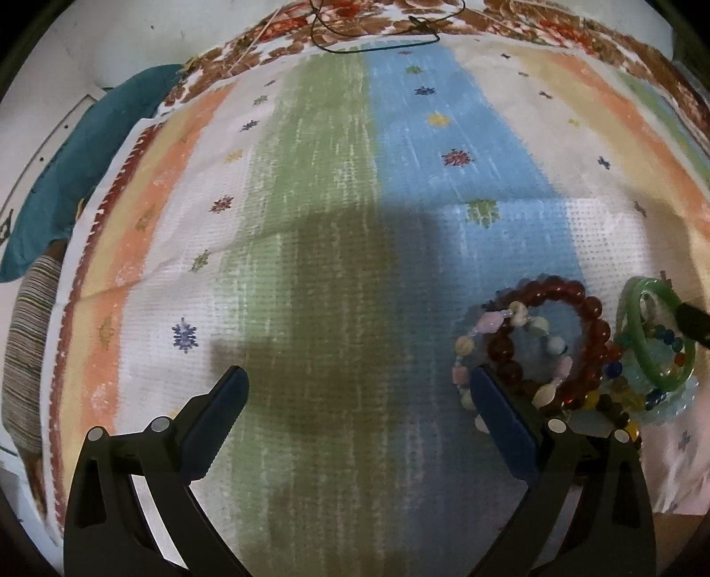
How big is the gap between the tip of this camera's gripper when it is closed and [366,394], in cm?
1.6

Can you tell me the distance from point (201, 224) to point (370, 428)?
0.196 meters

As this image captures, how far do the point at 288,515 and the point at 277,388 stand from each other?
69mm

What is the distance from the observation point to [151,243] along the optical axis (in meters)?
0.204

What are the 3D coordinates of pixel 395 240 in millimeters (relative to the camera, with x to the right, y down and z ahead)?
(20, -29, 149)

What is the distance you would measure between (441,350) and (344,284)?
6.1cm

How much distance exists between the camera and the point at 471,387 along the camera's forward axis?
0.104 meters

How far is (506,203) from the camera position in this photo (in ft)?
0.463

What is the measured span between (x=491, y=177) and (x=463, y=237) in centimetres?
5.6

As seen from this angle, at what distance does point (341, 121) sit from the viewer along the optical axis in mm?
209

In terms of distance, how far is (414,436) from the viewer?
0.356ft

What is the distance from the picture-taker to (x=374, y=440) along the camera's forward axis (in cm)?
11.1

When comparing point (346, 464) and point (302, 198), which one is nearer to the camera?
point (346, 464)

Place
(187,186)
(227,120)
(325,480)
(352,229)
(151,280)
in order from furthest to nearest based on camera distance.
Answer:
(227,120)
(187,186)
(151,280)
(352,229)
(325,480)

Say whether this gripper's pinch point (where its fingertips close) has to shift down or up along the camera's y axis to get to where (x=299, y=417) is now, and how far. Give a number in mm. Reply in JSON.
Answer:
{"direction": "down", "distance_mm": 26}

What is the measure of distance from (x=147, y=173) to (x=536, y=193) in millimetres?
465

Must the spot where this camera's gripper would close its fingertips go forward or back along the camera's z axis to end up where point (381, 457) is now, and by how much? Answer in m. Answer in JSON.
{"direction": "back", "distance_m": 0.024}

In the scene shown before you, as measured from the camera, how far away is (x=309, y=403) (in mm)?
123

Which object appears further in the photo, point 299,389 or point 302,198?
point 302,198

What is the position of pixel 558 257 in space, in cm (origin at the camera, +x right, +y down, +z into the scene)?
(11.2, -2.0, 12.4)

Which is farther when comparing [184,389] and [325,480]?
[184,389]

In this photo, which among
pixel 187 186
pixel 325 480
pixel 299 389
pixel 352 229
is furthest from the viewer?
pixel 187 186

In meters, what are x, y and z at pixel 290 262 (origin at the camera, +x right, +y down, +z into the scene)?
(-0.041, -0.018, 0.157)

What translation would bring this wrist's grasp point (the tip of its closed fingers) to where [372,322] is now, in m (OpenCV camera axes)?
(0.007, -0.020, 0.003)

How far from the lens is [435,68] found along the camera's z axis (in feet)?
0.760

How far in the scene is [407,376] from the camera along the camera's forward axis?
0.121 meters

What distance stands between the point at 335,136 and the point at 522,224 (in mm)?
161
